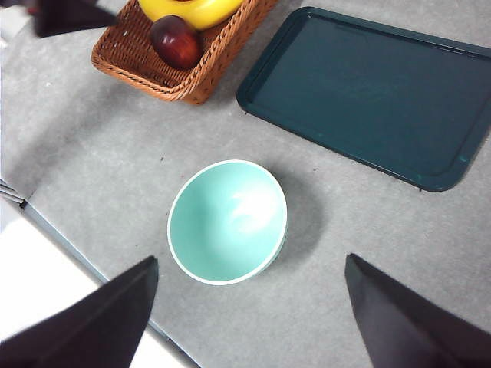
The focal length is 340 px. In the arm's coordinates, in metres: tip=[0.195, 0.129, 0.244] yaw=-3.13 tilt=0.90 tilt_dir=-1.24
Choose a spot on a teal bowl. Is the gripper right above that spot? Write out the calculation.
Teal bowl: at (227, 222)
Going straight down, the gripper lands at: (339, 322)
Error right in the image ≈ -0.108 m
Error up in the image ≈ 0.101 m
Image right, in the arm's axes = (cos(yaw), sin(yaw)) = (cos(-3.13), sin(-3.13)) = (-1.000, -0.012)
Image up, in the arm's axes = (-sin(yaw), cos(yaw)) = (0.012, -1.000)
Move = error right · image right + error up · image up = -0.108 · (-1.000, -0.012) + 0.101 · (0.012, -1.000) = (0.109, -0.100) m
New position = tip + move = (0.195, 0.129) + (0.109, -0.100) = (0.304, 0.029) m
Length of the move = √(0.109² + (-0.100)²) = 0.148 m
Lined up (within 0.02 m)? 0.148 ≥ 0.02, so no
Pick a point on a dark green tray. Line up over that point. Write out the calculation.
Dark green tray: at (396, 99)
Going straight down, the gripper lands at: (339, 322)
Error right in the image ≈ 0.083 m
Error up in the image ≈ 0.217 m
Image right, in the arm's axes = (cos(yaw), sin(yaw)) = (cos(-3.13), sin(-3.13)) = (-1.000, -0.012)
Image up, in the arm's axes = (-sin(yaw), cos(yaw)) = (0.012, -1.000)
Move = error right · image right + error up · image up = 0.083 · (-1.000, -0.012) + 0.217 · (0.012, -1.000) = (-0.080, -0.218) m
New position = tip + move = (0.195, 0.129) + (-0.080, -0.218) = (0.115, -0.089) m
Length of the move = √((-0.080)² + (-0.218)²) = 0.232 m
Lined up to begin with (within 0.02 m)? 0.232 ≥ 0.02, so no
